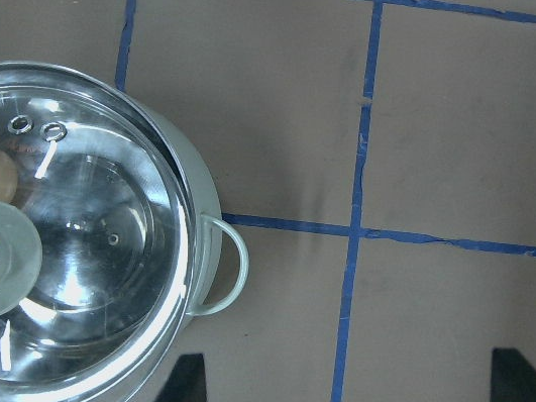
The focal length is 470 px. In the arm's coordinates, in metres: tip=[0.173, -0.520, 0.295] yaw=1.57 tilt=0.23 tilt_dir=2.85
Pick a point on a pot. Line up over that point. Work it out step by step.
Pot: pixel (104, 227)
Going straight down, the gripper lands at: (304, 286)
Offset right in the picture ≈ -0.176 m
Offset up in the picture ≈ 0.059 m
Picture right, in the arm's axes = (cos(yaw), sin(yaw)) = (cos(1.57), sin(1.57)) = (0.001, 1.000)
Picture up, in the arm's axes = (-sin(yaw), cos(yaw)) = (-1.000, 0.001)
Move = offset right · picture right + offset up · picture up = -0.176 · (0.001, 1.000) + 0.059 · (-1.000, 0.001) = (-0.059, -0.176) m
Target = tip + move = (0.173, -0.520) + (-0.059, -0.176) = (0.114, -0.696) m
Distance to move = √((-0.059)² + (-0.176)²) = 0.186 m
Already lined up (within 0.02 m)? 0.186 ≥ 0.02, so no
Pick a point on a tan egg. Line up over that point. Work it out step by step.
Tan egg: pixel (1, 174)
Going straight down, the gripper lands at: (304, 286)
Offset right in the picture ≈ -0.249 m
Offset up in the picture ≈ 0.103 m
Picture right, in the arm's axes = (cos(yaw), sin(yaw)) = (cos(1.57), sin(1.57)) = (0.001, 1.000)
Picture up, in the arm's axes = (-sin(yaw), cos(yaw)) = (-1.000, 0.001)
Move = offset right · picture right + offset up · picture up = -0.249 · (0.001, 1.000) + 0.103 · (-1.000, 0.001) = (-0.103, -0.249) m
Target = tip + move = (0.173, -0.520) + (-0.103, -0.249) = (0.070, -0.769) m
Distance to move = √((-0.103)² + (-0.249)²) = 0.269 m
Already lined up (within 0.02 m)? 0.269 ≥ 0.02, so no
